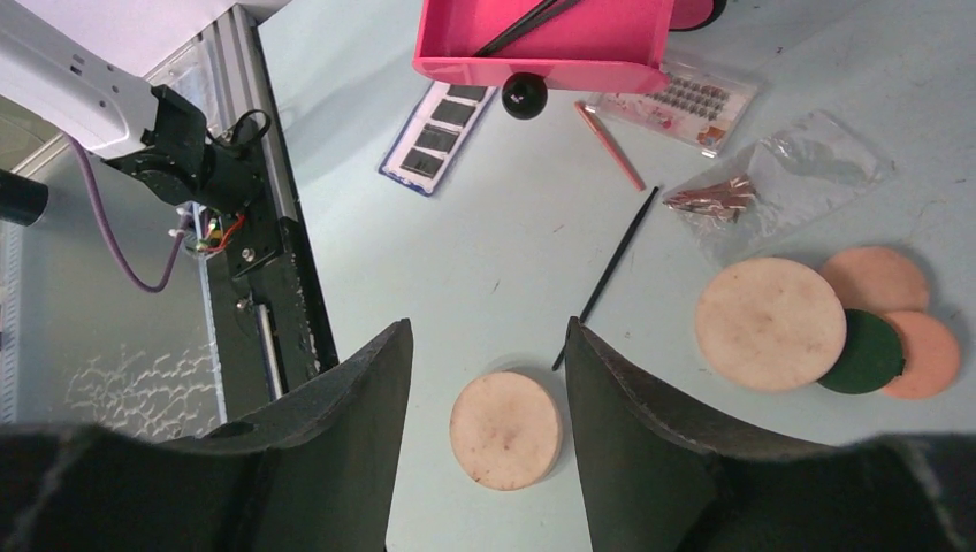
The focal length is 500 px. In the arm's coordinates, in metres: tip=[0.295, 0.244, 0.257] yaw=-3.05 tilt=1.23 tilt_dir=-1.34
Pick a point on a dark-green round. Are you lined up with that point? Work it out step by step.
Dark-green round: at (869, 365)
Where the gripper would land, going straight down: (610, 393)
Offset right in the image ≈ 0.158 m
Offset up in the image ≈ 0.010 m
Image right, in the arm's axes = (cos(yaw), sin(yaw)) = (cos(-3.05), sin(-3.05)) = (-0.996, -0.091)
Image up, in the arm's axes = (-sin(yaw), cos(yaw)) = (0.091, -0.996)
Move = offset right * image right + offset up * image up = 0.158 * (-0.996, -0.091) + 0.010 * (0.091, -0.996) = (-0.156, -0.024) m
Goal = tip + move = (0.295, 0.244) + (-0.156, -0.024) = (0.139, 0.220) m
Length of the move = sqrt((-0.156)^2 + (-0.024)^2) = 0.158 m
Lined up (within 0.02 m)? 0.158 >= 0.02, so no
